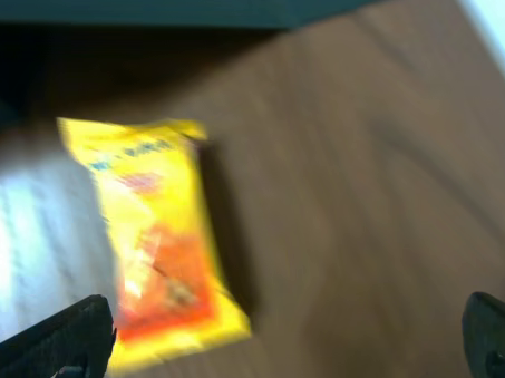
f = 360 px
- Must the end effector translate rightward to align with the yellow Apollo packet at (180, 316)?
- No
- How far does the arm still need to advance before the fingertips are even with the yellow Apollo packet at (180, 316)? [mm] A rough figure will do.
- Something like 54 millimetres.
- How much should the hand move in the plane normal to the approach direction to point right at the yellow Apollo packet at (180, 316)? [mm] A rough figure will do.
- Move the gripper 47 millimetres to the left and 50 millimetres down.
